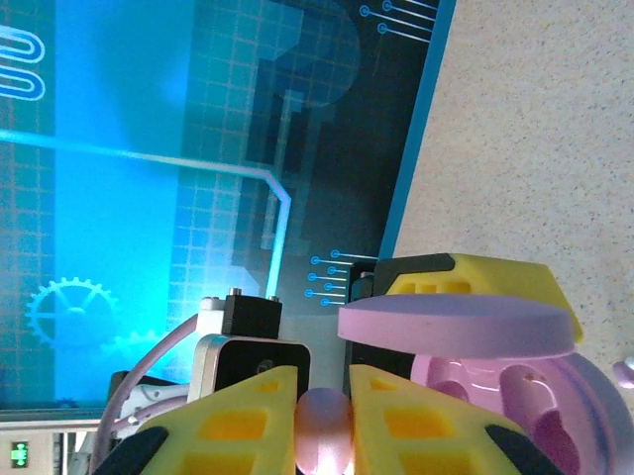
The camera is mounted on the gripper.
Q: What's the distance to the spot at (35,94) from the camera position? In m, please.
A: That's 0.592 meters.
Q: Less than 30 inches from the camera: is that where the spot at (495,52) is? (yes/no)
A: Yes.
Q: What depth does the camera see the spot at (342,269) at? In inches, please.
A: The camera is 32.1 inches from the spot at (342,269).
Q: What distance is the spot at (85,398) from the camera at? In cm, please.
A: It's roughly 76.0 centimeters from the lens.
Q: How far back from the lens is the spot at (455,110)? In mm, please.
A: I'd say 603 millimeters.
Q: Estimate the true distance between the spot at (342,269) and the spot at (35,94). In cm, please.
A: My estimate is 60.7 centimeters.
